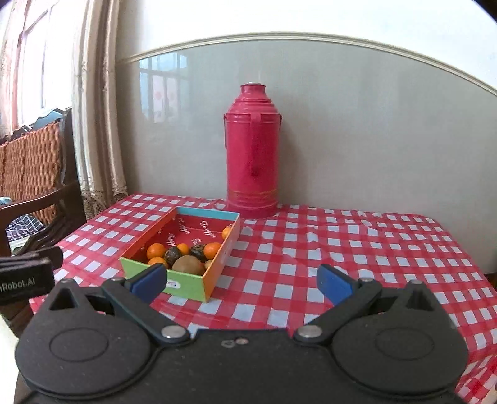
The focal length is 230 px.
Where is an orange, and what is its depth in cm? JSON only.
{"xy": [156, 250], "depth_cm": 42.7}
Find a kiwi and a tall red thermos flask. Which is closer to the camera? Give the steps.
Kiwi: pixel (187, 264), depth ≈ 38.5 cm
Tall red thermos flask: pixel (252, 119), depth ≈ 49.4 cm
Compare the depths: 38.5 < 49.4
Closer: kiwi
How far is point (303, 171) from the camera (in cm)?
70.2
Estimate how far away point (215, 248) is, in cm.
43.2
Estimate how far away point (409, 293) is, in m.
0.07
